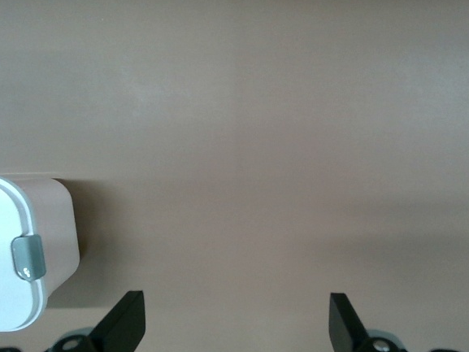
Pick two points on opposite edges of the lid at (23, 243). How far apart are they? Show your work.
Physical size ≈ 20.7 cm
Edges: (23, 192), (23, 328)
Size in pixels = 328 − 192 = 136 px
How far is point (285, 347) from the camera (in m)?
0.623
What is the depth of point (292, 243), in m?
0.585
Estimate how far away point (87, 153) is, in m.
0.566
